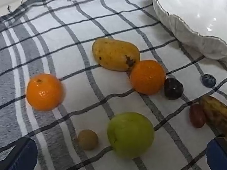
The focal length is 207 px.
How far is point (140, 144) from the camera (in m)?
0.192
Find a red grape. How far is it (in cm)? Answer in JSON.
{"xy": [197, 116], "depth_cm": 23.7}
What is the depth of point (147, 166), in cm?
20.9
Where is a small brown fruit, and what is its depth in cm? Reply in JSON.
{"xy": [88, 140], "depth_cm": 21.2}
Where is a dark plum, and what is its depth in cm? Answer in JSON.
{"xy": [173, 88], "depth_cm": 25.7}
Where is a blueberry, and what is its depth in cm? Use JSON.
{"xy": [208, 81], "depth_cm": 27.9}
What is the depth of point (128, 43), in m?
0.285
